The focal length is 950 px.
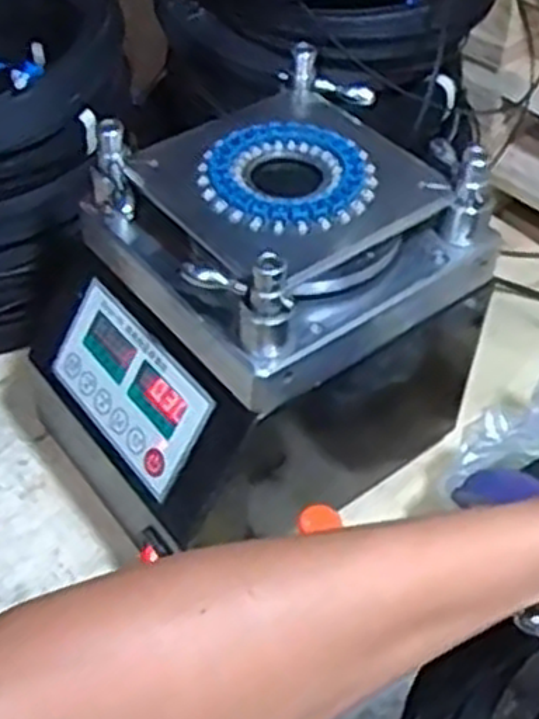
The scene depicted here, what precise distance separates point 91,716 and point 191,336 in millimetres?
353

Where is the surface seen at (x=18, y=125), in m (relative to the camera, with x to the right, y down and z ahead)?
(-0.194, -0.181, 0.709)

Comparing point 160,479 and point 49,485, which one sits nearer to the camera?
point 160,479

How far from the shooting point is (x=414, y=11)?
871 mm

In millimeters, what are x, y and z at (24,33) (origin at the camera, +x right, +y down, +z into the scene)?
(-264, -352, 980)

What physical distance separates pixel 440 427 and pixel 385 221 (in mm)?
248

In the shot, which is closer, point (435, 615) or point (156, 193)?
point (435, 615)

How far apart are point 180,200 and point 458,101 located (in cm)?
46.9

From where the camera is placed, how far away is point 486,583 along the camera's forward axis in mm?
351

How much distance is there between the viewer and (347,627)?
32.6cm

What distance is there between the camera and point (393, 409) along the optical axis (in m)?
0.81

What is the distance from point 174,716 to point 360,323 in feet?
1.16

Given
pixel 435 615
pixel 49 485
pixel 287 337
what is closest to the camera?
pixel 435 615

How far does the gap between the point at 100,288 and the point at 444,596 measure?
0.41 meters

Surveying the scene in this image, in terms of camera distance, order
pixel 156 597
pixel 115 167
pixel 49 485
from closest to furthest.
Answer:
pixel 156 597 → pixel 115 167 → pixel 49 485

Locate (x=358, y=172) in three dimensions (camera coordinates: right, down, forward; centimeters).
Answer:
(6.1, -12.8, 64.6)

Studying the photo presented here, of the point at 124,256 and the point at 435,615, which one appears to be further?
the point at 124,256

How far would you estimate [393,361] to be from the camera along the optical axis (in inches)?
30.52

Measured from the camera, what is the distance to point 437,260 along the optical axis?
650 millimetres

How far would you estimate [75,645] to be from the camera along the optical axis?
0.29 metres

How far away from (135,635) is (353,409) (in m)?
0.51

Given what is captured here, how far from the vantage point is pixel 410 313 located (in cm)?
65.8

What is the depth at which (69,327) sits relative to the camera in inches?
27.80
